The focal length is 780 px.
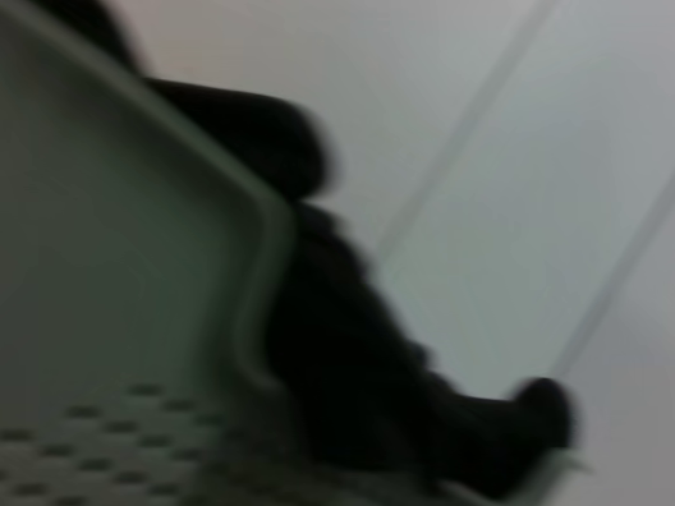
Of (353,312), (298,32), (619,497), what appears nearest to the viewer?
(353,312)

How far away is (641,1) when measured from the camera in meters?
0.732

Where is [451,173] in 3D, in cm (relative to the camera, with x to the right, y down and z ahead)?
(9.4, -6.6, 64.1)

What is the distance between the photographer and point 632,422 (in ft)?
2.690

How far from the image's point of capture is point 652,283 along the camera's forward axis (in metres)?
0.850

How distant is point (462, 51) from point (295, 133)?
1.414 feet

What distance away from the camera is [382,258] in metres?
0.625

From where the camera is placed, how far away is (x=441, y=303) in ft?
2.284

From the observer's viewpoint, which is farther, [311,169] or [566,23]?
[566,23]

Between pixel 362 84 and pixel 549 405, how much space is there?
11.33 inches

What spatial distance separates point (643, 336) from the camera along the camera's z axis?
0.840 m

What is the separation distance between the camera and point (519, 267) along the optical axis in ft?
2.492

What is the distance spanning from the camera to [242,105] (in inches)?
7.60

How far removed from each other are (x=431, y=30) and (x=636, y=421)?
1.609 ft

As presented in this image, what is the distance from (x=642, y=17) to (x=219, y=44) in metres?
0.469

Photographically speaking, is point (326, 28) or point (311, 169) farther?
point (326, 28)

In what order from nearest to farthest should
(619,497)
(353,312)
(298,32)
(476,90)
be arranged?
(353,312) < (298,32) < (476,90) < (619,497)

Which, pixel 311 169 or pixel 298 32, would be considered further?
pixel 298 32

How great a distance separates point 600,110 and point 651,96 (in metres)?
0.092

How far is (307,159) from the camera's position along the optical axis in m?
0.200

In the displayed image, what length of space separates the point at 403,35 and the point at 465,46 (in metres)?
0.069

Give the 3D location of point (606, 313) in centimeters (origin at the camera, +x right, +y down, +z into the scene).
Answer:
(29.6, 6.7, 85.3)

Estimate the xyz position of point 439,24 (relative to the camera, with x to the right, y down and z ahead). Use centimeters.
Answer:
(7.4, -16.6, 57.0)
